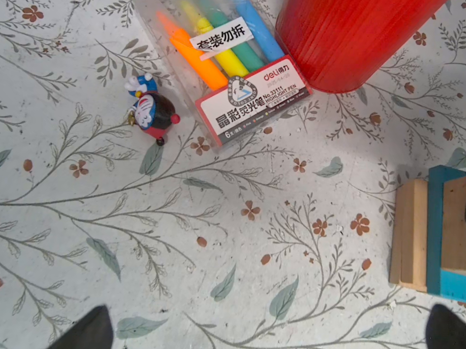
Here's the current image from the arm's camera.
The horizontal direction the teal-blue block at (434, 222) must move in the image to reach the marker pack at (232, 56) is left.
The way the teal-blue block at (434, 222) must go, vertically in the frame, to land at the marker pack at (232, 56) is up.
